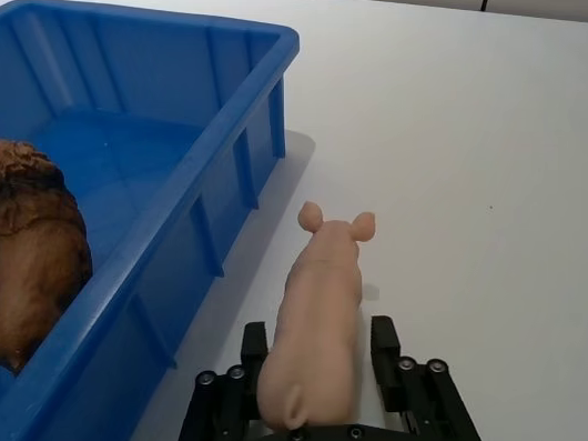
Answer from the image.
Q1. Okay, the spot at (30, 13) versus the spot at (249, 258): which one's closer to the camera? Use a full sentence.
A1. Of the spot at (30, 13) and the spot at (249, 258), nearest the camera position is the spot at (249, 258).

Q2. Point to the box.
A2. (231, 168)

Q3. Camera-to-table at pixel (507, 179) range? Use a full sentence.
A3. From the lens, the table at pixel (507, 179) is about 25.7 cm away.

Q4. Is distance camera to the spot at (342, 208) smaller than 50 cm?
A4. Yes.

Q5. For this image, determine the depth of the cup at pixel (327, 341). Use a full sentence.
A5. The camera can't see the cup from here.

